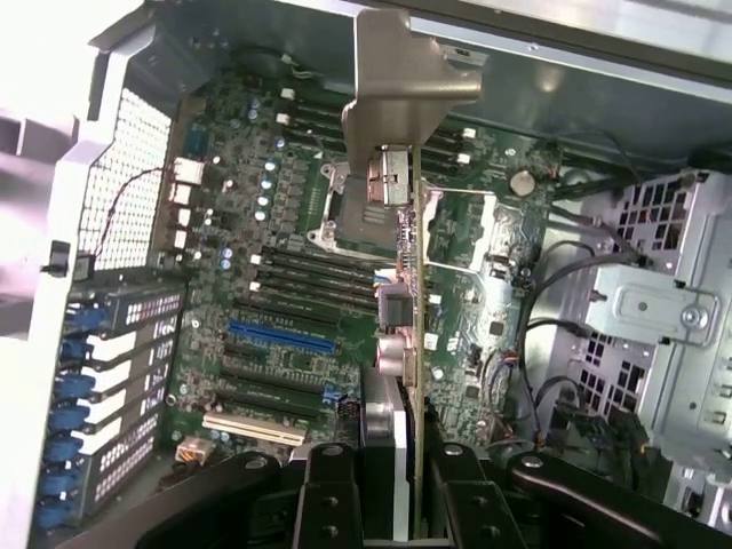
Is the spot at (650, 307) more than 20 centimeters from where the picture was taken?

yep

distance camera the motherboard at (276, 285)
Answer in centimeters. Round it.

38

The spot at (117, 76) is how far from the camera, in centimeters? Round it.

24

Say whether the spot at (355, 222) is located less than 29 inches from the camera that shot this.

yep

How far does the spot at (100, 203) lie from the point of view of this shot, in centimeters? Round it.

25

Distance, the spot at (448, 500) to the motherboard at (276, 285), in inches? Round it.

12

